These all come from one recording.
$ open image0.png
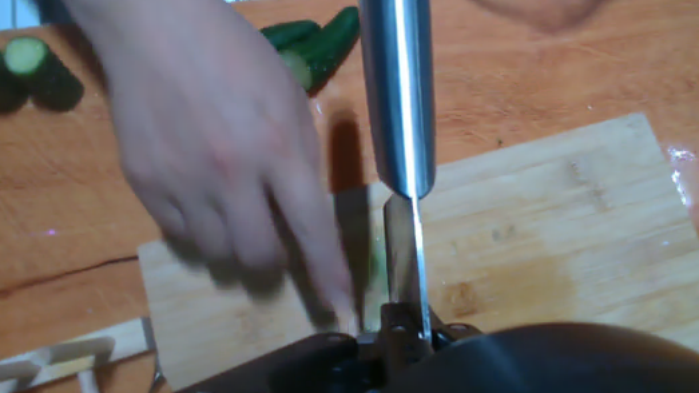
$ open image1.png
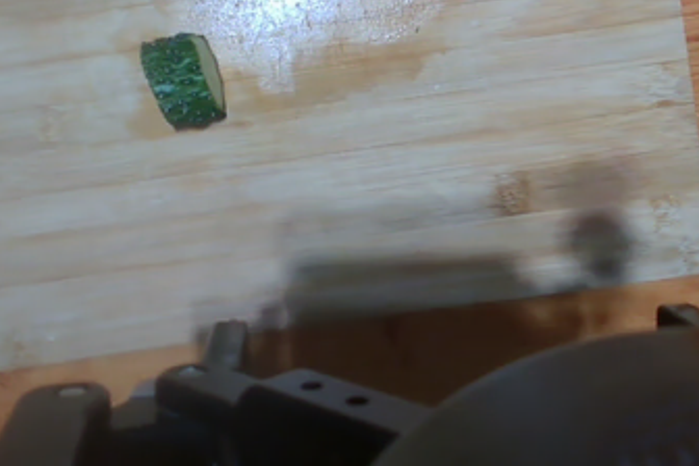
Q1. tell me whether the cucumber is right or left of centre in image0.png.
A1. left

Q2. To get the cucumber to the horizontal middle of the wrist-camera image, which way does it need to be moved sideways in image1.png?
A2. right

